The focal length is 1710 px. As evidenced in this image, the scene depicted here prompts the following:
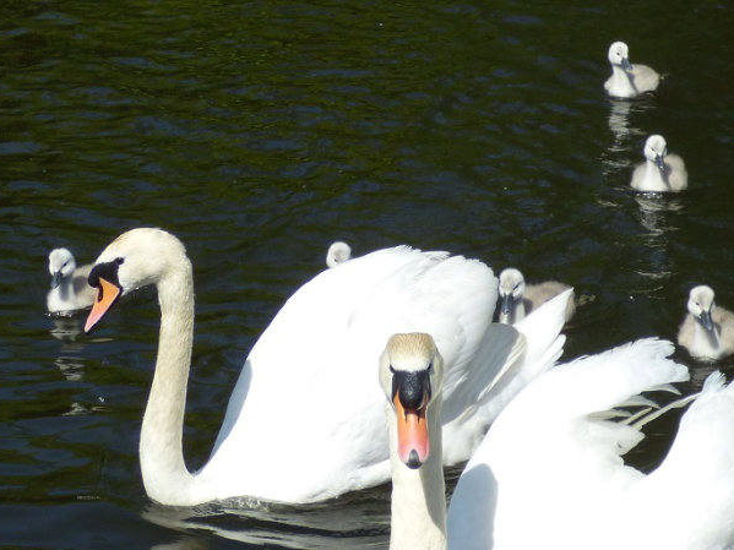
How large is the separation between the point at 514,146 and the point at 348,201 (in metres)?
1.45

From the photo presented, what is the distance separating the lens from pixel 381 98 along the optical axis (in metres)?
12.7

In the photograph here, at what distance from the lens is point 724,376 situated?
8.64 m

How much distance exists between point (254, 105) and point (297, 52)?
4.46 ft

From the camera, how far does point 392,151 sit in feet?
38.4

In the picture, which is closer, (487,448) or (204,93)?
(487,448)

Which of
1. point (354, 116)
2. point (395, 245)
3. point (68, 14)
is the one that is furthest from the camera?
point (68, 14)

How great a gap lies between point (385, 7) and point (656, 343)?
28.0ft

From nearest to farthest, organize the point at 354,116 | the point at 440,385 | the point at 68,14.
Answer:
the point at 440,385, the point at 354,116, the point at 68,14

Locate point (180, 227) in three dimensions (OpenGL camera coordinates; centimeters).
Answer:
(-114, 29, -1060)

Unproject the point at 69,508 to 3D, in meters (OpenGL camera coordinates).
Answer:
(-1.30, -1.03, -7.61)

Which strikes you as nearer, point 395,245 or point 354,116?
point 395,245

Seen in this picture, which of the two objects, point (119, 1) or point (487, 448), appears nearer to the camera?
point (487, 448)

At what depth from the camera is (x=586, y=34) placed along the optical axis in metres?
14.1

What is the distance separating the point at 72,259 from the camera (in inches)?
380

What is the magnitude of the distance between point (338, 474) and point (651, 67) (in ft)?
21.1

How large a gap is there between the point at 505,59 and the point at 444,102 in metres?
1.23

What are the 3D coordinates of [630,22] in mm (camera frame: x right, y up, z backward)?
(2242, 2151, -14424)

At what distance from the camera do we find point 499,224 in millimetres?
10571

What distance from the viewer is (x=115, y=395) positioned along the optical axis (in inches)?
345

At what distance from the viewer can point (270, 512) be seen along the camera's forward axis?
768 cm

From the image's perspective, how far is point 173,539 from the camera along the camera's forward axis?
7.41 metres

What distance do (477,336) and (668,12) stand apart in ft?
24.4
